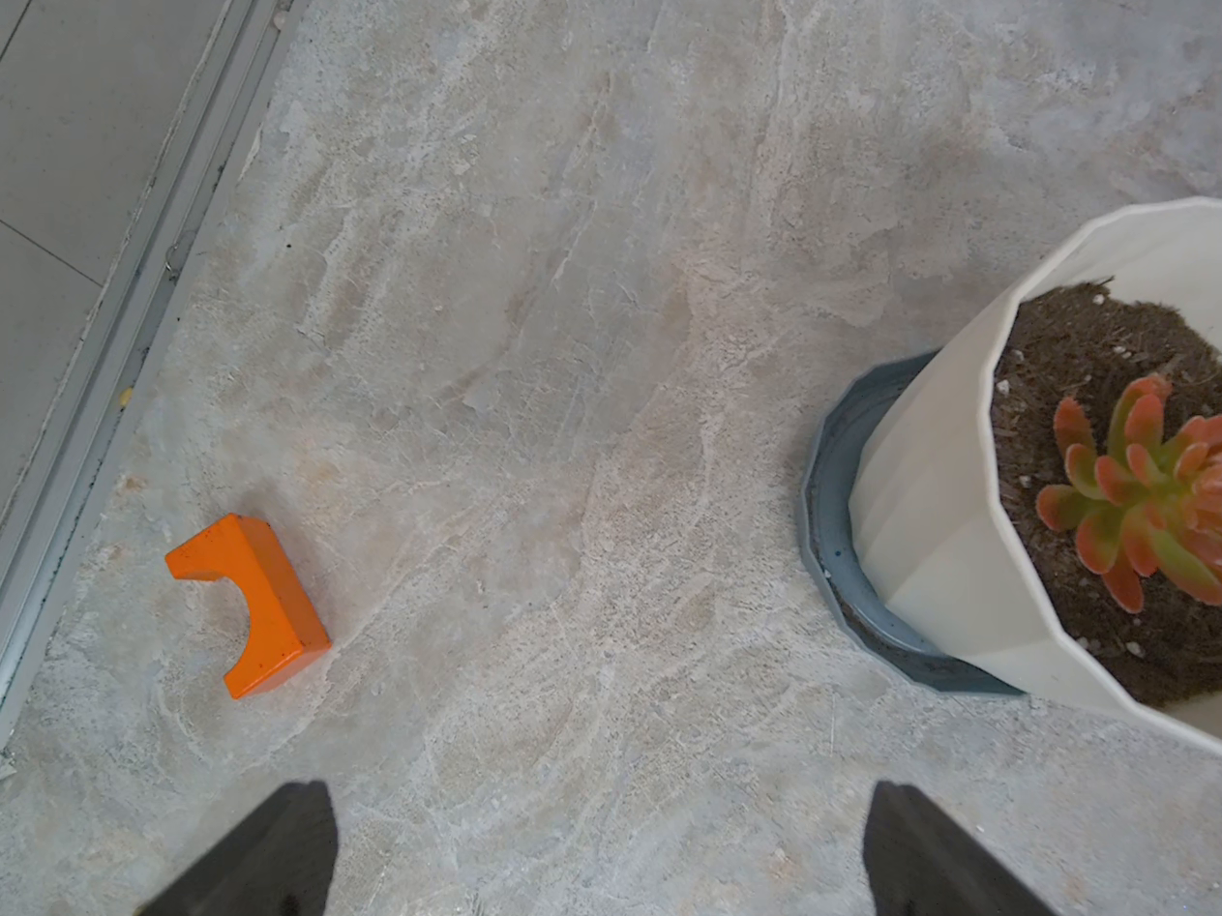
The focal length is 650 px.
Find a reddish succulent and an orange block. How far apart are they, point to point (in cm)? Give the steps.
Reddish succulent: pixel (1159, 504), depth ~ 18.7 cm
Orange block: pixel (236, 552), depth ~ 25.2 cm
Offset across the image ~ 30.4 cm
Depth offset = 25.2 - 18.7 = 6.5 cm
Distance = sqrt(offset across the image**2 + depth offset**2) = sqrt(30.4**2 + 6.5**2) = 31.1 cm
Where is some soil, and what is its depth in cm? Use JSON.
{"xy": [1087, 343], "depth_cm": 21.5}
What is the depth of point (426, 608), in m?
0.274
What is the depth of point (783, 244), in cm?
31.4
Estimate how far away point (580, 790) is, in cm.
26.1
